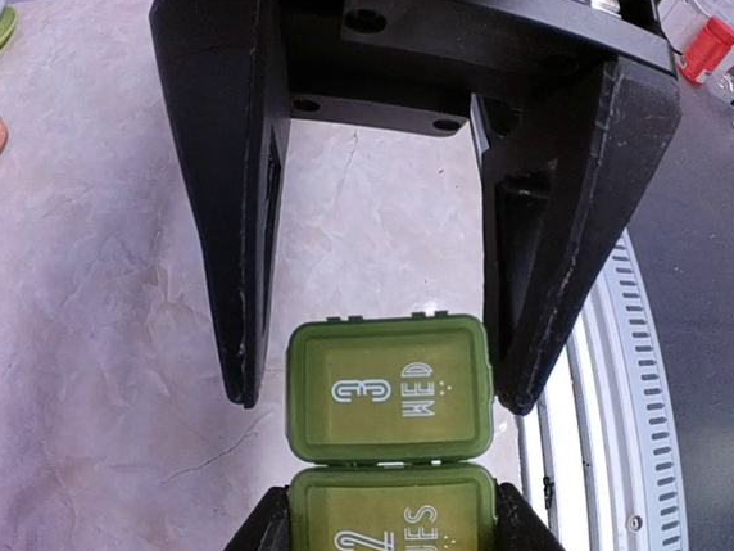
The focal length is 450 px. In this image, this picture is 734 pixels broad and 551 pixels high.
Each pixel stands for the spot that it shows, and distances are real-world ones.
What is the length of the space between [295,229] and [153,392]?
13.4cm

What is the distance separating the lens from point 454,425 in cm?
8.0

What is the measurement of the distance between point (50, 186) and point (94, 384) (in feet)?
0.517

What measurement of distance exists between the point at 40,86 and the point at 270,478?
391mm

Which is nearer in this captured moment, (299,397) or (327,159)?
(299,397)

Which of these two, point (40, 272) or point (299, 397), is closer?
point (299, 397)

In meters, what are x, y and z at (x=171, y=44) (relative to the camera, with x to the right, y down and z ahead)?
(-0.032, -0.038, 0.063)

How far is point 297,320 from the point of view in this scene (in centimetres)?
26.0

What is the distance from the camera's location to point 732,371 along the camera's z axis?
0.291 metres

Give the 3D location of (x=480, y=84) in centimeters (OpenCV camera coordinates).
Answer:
(2.7, -4.6, 10.0)

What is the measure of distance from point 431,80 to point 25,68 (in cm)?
45.1

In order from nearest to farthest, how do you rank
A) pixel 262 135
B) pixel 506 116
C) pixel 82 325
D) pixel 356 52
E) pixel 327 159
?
pixel 262 135 → pixel 356 52 → pixel 82 325 → pixel 327 159 → pixel 506 116

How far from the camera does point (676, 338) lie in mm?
296

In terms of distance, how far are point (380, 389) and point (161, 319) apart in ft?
0.672

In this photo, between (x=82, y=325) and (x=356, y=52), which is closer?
(x=356, y=52)

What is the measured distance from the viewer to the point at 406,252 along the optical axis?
294mm

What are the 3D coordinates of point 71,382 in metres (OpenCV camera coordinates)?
(-0.171, 0.060, 0.219)

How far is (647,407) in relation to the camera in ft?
0.869

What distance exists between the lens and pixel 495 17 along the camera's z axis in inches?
2.53

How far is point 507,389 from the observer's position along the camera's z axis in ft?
0.308

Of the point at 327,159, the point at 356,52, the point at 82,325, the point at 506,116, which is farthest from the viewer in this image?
the point at 506,116

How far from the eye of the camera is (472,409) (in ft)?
0.264
